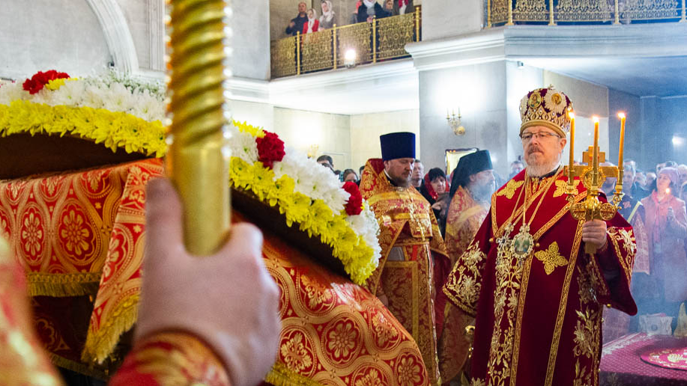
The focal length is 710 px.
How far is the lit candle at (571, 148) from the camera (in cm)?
296.1
